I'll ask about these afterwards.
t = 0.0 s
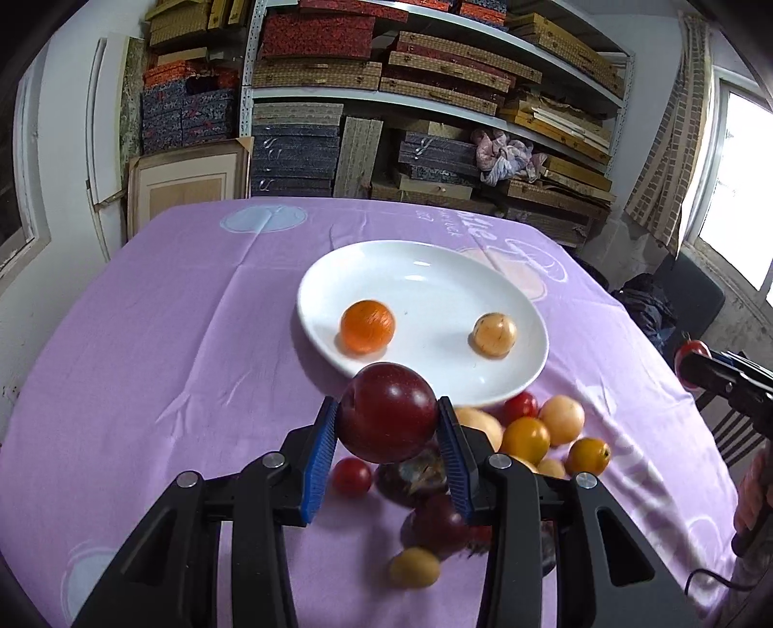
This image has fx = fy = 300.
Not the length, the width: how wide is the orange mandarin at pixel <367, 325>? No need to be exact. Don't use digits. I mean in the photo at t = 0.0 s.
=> five centimetres
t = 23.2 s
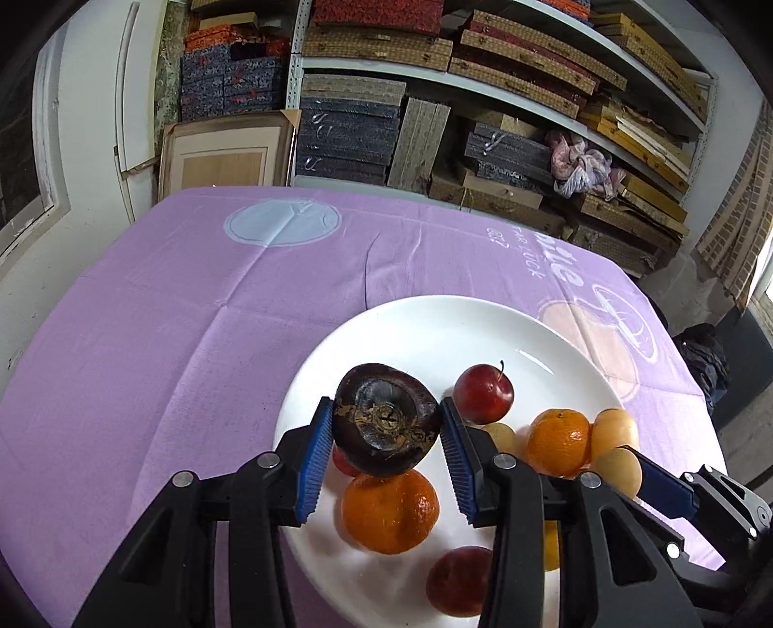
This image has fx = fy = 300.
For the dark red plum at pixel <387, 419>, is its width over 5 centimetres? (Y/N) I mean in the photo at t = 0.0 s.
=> N
